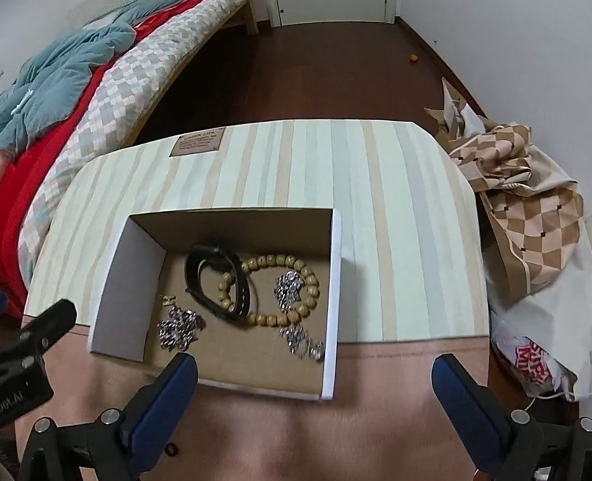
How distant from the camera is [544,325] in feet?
1.316

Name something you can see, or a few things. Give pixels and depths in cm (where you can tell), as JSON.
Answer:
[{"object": "shallow cardboard box", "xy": [119, 280], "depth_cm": 20.1}, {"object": "black wristband", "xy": [197, 276], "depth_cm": 24.8}, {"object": "wooden bead bracelet", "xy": [270, 319]}, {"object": "striped cloth", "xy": [389, 221], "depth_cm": 25.8}, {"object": "pink band", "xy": [339, 459]}]

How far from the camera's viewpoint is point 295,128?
1.109ft

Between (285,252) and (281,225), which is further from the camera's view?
(285,252)

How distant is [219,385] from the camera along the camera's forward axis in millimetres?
143

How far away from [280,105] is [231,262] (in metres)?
1.088

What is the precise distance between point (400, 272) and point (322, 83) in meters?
1.231

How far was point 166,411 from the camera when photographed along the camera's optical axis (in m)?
0.072

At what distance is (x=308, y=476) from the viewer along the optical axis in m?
0.160

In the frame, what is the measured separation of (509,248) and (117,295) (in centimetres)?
62.0

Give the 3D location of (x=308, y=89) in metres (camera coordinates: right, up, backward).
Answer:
(0.046, 0.705, -1.172)

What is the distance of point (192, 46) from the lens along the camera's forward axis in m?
0.765

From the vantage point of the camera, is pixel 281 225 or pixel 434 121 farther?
pixel 434 121

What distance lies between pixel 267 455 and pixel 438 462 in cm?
13.9

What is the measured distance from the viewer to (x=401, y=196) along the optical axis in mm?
268

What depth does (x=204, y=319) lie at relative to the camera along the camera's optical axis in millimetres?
233

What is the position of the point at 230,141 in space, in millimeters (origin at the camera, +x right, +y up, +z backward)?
(-85, 130, -345)

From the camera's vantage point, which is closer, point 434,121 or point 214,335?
point 214,335
